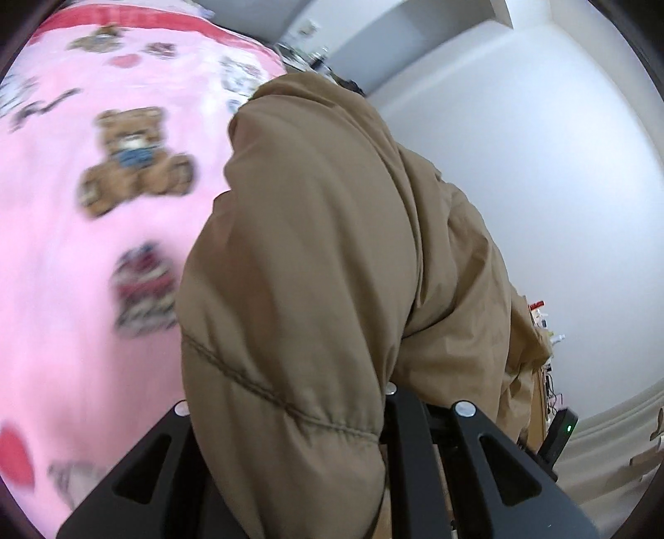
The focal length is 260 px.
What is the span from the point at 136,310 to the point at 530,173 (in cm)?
220.8

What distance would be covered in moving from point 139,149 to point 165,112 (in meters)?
0.116

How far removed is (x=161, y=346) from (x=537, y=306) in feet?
5.931

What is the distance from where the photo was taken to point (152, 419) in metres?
0.178

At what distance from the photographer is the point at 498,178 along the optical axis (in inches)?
61.13

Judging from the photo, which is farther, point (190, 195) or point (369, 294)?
point (190, 195)

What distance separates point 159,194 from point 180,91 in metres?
0.277

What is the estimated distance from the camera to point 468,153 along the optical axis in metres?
1.681

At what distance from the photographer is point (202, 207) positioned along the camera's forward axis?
1.028 ft

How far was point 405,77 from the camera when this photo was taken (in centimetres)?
180.3

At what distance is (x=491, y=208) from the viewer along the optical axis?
1.635 meters

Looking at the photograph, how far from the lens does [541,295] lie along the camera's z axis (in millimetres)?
1430

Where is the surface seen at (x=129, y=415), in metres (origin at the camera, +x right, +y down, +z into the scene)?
(-0.192, 0.129, 0.163)

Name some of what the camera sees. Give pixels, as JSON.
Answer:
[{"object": "tan padded jacket", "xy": [316, 257]}, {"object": "pink blanket", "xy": [83, 249]}]

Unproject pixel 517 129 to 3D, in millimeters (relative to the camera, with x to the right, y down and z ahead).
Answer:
(1461, -1170, 1344)

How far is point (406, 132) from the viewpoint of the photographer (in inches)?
79.53

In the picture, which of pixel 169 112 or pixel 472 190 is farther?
pixel 472 190

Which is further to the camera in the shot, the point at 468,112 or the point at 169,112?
the point at 468,112
